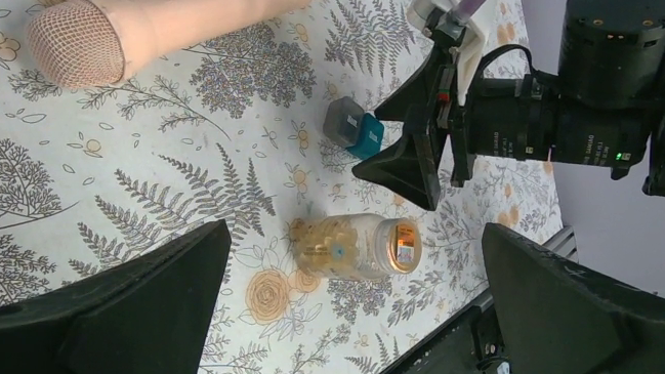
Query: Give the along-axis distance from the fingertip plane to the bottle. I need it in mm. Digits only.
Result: 81
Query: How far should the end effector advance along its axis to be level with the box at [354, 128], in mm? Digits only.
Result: 205
